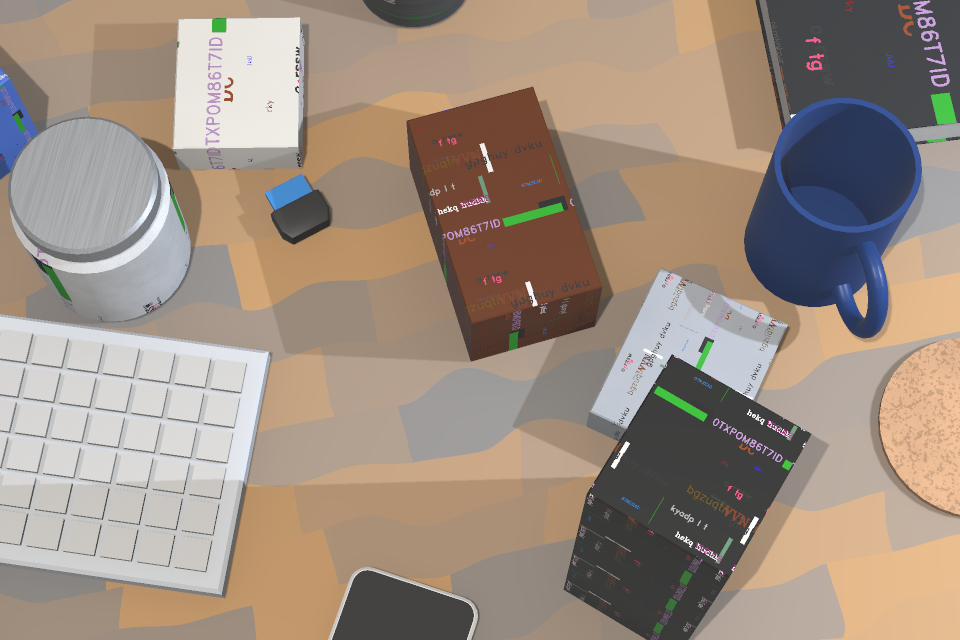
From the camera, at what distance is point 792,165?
0.97 meters

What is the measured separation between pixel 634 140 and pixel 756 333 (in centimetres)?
13.9

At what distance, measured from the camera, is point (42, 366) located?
959 mm

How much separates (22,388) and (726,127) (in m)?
0.41

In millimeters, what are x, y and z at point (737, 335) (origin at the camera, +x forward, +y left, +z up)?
(951, -133, -8)

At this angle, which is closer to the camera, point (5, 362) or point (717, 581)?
point (717, 581)

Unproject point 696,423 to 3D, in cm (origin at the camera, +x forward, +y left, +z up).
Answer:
(75.6, -8.9, -4.3)

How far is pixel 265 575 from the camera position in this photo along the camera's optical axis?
937 millimetres

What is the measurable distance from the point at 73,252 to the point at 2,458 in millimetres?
123

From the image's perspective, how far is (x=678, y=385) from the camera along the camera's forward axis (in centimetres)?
76.2

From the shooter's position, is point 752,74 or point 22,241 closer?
point 22,241

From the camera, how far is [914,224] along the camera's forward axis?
100.3 cm

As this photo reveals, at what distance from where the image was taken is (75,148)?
2.984 ft

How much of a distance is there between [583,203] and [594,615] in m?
0.23

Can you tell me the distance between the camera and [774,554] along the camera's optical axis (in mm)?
941

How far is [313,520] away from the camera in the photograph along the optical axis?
0.95 m
